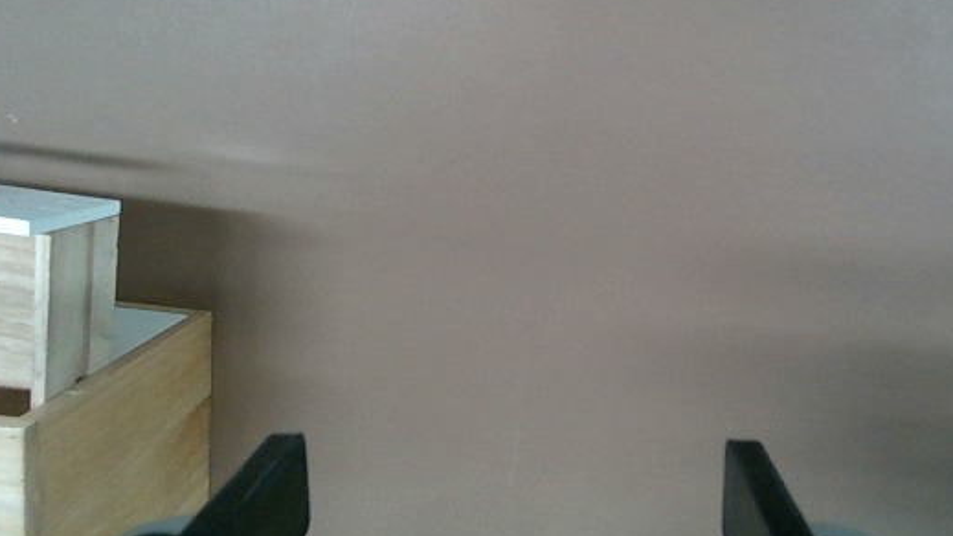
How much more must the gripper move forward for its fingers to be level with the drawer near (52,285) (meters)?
Roughly 0.258m.
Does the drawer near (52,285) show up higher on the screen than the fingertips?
Yes.
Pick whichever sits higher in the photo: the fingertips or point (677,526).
The fingertips.
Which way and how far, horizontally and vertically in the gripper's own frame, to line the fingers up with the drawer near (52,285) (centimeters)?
Left by 29.5cm and down by 2.4cm.
